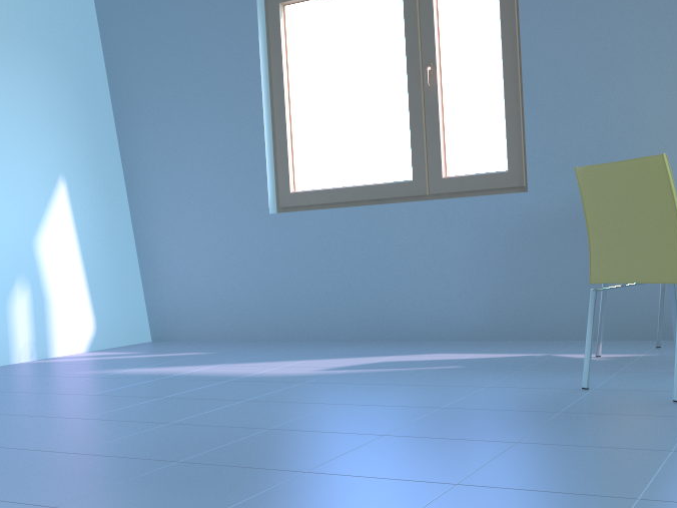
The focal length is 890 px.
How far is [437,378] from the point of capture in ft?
10.5

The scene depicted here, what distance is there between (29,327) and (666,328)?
3166mm

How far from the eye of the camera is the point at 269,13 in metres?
4.98

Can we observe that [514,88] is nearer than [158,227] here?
Yes

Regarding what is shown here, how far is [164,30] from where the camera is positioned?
17.3 ft

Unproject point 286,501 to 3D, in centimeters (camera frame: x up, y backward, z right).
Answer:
(-48, -171, -10)

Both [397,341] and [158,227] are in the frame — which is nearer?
[397,341]

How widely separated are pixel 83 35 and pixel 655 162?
392 centimetres

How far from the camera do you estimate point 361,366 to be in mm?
3670

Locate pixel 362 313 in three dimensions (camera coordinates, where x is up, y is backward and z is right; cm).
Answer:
(-31, -469, 12)

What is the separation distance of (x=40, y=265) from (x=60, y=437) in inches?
96.8

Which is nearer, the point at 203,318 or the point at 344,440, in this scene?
the point at 344,440

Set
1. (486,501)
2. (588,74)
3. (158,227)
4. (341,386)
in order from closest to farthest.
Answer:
(486,501)
(341,386)
(588,74)
(158,227)

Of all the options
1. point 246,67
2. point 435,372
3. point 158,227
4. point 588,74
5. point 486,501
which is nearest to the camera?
point 486,501

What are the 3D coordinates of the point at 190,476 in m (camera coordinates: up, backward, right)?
(-0.49, -1.95, -0.33)

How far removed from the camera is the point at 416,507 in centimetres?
162

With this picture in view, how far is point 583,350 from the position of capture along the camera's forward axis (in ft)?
12.4

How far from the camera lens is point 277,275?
4944 millimetres

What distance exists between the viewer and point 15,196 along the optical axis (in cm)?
471

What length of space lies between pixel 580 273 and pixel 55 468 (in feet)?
8.99

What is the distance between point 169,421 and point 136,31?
11.0 ft

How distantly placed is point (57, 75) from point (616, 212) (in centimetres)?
360

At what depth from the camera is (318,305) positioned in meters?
4.82
